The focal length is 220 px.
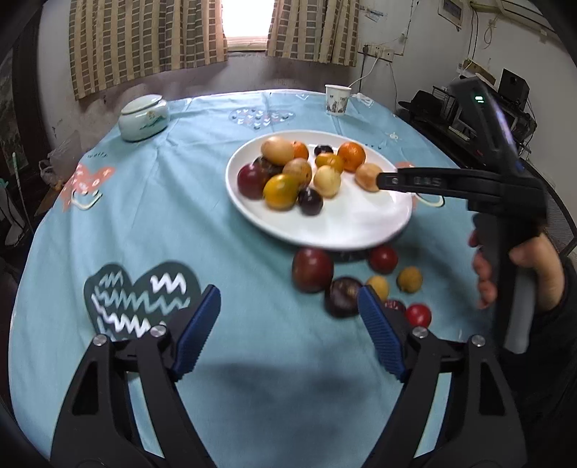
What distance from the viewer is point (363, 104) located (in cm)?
63.9

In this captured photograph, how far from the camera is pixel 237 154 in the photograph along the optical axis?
301 mm

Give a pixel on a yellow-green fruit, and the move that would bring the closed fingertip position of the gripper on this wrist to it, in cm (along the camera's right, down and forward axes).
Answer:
(281, 190), offset (-0.7, -7.8, 11.9)

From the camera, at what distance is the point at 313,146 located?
1.215 ft

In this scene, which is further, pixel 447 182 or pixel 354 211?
pixel 354 211

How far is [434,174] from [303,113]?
0.476 metres

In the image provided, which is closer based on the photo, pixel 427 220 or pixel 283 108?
pixel 427 220

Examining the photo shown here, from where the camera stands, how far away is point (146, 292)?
7.23 inches

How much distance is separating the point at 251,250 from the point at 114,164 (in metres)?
0.358

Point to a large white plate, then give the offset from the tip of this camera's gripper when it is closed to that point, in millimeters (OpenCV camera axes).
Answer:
(346, 225), offset (71, -39, 134)

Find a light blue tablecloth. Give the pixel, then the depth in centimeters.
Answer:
(152, 216), 25.4 centimeters

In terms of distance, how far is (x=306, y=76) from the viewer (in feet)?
3.316

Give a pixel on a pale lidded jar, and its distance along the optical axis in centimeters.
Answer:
(144, 117), 37.0 centimeters

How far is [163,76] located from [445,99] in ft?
5.652

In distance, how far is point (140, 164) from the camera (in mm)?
333

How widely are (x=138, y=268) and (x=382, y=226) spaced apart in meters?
0.293

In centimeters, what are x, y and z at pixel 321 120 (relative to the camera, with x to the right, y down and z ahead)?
(8.4, -27.2, 50.3)

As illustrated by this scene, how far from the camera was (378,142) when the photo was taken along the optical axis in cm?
44.5

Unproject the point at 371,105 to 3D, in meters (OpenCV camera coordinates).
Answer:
(0.288, -0.425, 0.639)

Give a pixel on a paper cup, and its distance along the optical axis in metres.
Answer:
(337, 100), 0.511 metres

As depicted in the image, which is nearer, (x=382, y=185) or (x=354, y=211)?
(x=382, y=185)

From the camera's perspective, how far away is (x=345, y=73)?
1009 mm

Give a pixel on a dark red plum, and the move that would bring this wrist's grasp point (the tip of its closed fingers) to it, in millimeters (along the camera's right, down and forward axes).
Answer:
[251, 180], offset (-44, -92, 125)
